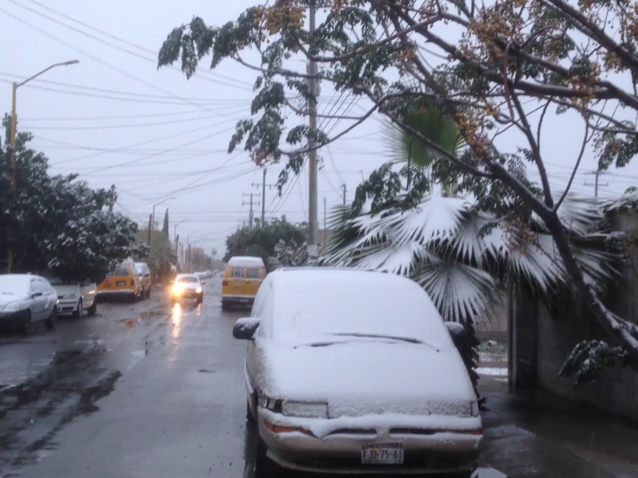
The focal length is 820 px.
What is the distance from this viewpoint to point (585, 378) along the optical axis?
6406 millimetres

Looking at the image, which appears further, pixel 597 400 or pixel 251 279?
pixel 251 279

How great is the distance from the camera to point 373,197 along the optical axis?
8.56 metres

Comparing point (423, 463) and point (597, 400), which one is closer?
point (423, 463)

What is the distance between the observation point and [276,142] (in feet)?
25.6

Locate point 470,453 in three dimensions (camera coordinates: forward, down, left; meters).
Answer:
(5.85, 1.54, -1.09)

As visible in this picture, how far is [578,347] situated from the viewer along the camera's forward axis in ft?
21.9

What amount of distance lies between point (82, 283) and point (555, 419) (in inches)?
818

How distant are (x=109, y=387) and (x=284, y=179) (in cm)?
496

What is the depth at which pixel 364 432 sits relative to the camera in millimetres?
5667

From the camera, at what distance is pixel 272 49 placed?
8.65 meters

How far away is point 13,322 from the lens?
18702mm

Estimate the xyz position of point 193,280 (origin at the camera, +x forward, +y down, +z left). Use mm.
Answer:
(36093, 1842, 5543)

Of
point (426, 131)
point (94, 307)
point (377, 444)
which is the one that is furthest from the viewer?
point (94, 307)

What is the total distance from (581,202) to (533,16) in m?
2.96

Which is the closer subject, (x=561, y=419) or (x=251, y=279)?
(x=561, y=419)

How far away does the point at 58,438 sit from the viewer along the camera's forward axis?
8.08 meters

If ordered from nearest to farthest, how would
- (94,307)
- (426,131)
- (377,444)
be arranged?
(377,444) → (426,131) → (94,307)

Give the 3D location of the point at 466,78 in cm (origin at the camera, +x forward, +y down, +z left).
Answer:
(749, -147, -136)

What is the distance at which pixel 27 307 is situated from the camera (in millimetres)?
19187

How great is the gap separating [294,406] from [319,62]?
3.97 meters

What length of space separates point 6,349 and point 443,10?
11.7 metres

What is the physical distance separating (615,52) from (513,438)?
4174 mm
